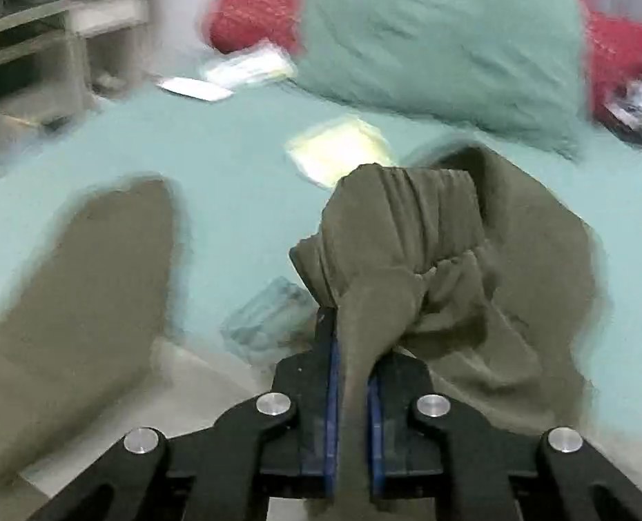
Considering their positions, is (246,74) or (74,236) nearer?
(74,236)

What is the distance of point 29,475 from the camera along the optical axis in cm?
22.9

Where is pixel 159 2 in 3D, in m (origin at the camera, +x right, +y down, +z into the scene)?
(-0.709, -1.067, 1.468)

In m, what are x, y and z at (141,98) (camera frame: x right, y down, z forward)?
(-0.419, -0.360, 0.863)

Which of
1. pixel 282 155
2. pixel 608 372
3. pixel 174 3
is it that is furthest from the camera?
pixel 174 3

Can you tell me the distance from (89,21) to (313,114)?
1.083m

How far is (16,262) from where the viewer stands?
442mm

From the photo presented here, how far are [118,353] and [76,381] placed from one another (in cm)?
4.3

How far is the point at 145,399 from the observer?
27.9 cm

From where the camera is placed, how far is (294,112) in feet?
2.429

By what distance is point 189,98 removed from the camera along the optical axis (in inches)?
32.84

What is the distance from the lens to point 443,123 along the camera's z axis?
27.37 inches

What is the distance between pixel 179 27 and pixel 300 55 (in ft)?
3.389

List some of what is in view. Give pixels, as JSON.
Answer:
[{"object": "sleeve cuff", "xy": [408, 226]}]

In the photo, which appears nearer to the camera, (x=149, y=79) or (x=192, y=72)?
(x=192, y=72)

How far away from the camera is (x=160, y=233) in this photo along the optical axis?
0.440m

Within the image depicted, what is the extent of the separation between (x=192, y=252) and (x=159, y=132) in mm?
365

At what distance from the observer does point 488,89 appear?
2.119ft
